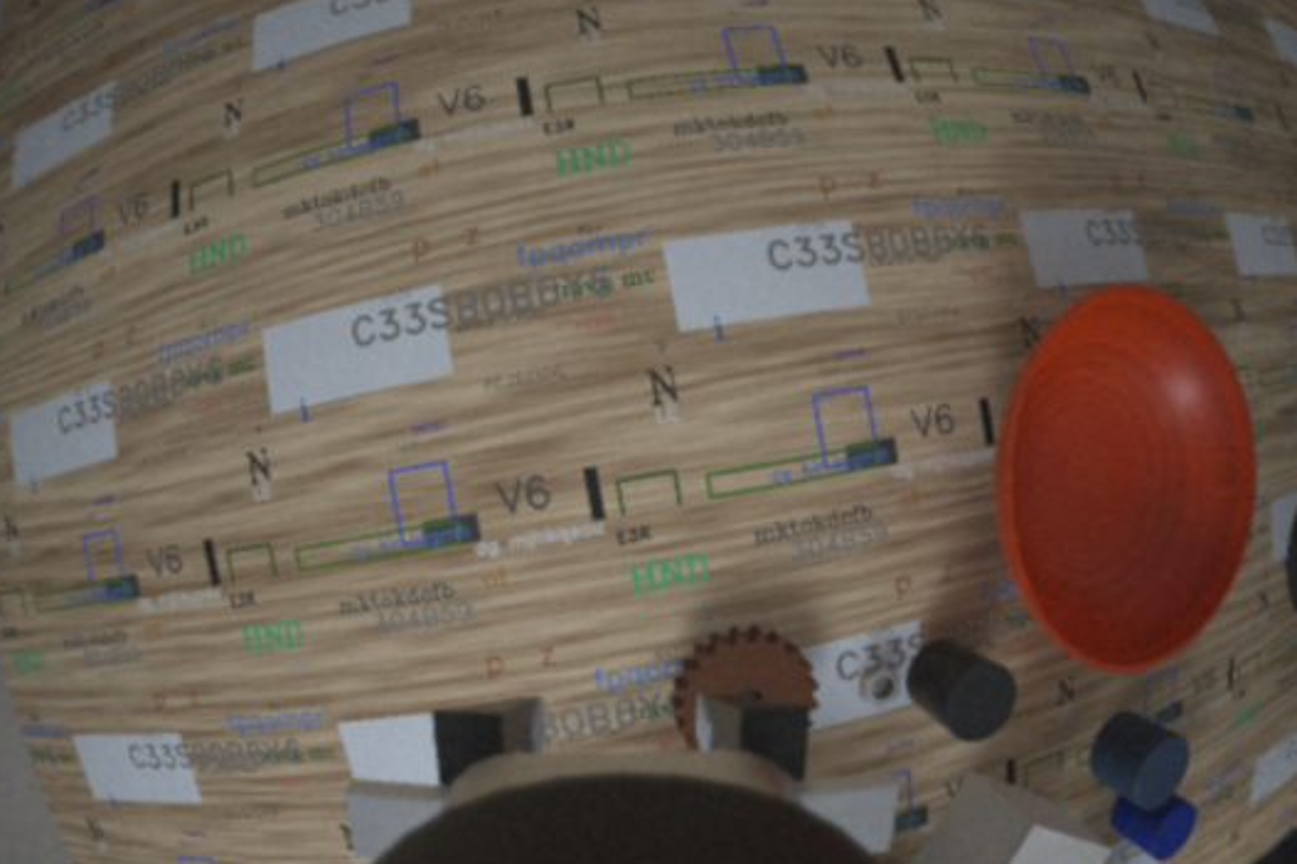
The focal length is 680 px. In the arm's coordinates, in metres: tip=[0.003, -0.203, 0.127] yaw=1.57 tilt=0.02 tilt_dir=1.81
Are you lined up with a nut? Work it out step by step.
Nut: pixel (884, 692)
Where the gripper would land: (615, 617)
Offset right in the picture ≈ 0.115 m
Offset up in the picture ≈ -0.039 m
Picture right, in the arm's axes = (cos(yaw), sin(yaw)) = (cos(1.57), sin(1.57)) = (0.001, 1.000)
Picture up, in the arm's axes = (-sin(yaw), cos(yaw)) = (-1.000, 0.001)
Move = offset right · picture right + offset up · picture up = 0.115 · (0.001, 1.000) + (-0.039) · (-1.000, 0.001) = (0.039, 0.115) m
Target = tip + move = (0.003, -0.203) + (0.039, 0.115) = (0.042, -0.088) m
Distance to move = √(0.039² + 0.115²) = 0.121 m
Lined up (within 0.02 m)? 0.121 ≥ 0.02, so no
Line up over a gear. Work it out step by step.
Gear: pixel (742, 670)
Where the gripper would land: (615, 617)
Offset right in the picture ≈ 0.049 m
Offset up in the picture ≈ -0.020 m
Picture right, in the arm's axes = (cos(yaw), sin(yaw)) = (cos(1.57), sin(1.57)) = (0.001, 1.000)
Picture up, in the arm's axes = (-sin(yaw), cos(yaw)) = (-1.000, 0.001)
Move = offset right · picture right + offset up · picture up = 0.049 · (0.001, 1.000) + (-0.020) · (-1.000, 0.001) = (0.020, 0.049) m
Target = tip + move = (0.003, -0.203) + (0.020, 0.049) = (0.023, -0.154) m
Distance to move = √(0.020² + 0.049²) = 0.053 m
Lined up already (within 0.02 m)? 0.053 ≥ 0.02, so no
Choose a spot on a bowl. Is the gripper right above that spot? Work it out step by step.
Bowl: pixel (1125, 478)
Where the gripper would land: (615, 617)
Offset right in the picture ≈ 0.248 m
Offset up in the picture ≈ 0.052 m
Picture right, in the arm's axes = (cos(yaw), sin(yaw)) = (cos(1.57), sin(1.57)) = (0.001, 1.000)
Picture up, in the arm's axes = (-sin(yaw), cos(yaw)) = (-1.000, 0.001)
Move = offset right · picture right + offset up · picture up = 0.248 · (0.001, 1.000) + 0.052 · (-1.000, 0.001) = (-0.052, 0.248) m
Target = tip + move = (0.003, -0.203) + (-0.052, 0.248) = (-0.049, 0.045) m
Distance to move = √((-0.052)² + 0.248²) = 0.253 m
Lined up (within 0.02 m)? 0.253 ≥ 0.02, so no
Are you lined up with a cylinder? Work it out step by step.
Cylinder: pixel (961, 690)
Where the gripper would land: (615, 617)
Offset right in the picture ≈ 0.133 m
Offset up in the picture ≈ -0.028 m
Picture right, in the arm's axes = (cos(yaw), sin(yaw)) = (cos(1.57), sin(1.57)) = (0.001, 1.000)
Picture up, in the arm's axes = (-sin(yaw), cos(yaw)) = (-1.000, 0.001)
Move = offset right · picture right + offset up · picture up = 0.133 · (0.001, 1.000) + (-0.028) · (-1.000, 0.001) = (0.028, 0.133) m
Target = tip + move = (0.003, -0.203) + (0.028, 0.133) = (0.031, -0.070) m
Distance to move = √(0.028² + 0.133²) = 0.136 m
Lined up (within 0.02 m)? 0.136 ≥ 0.02, so no
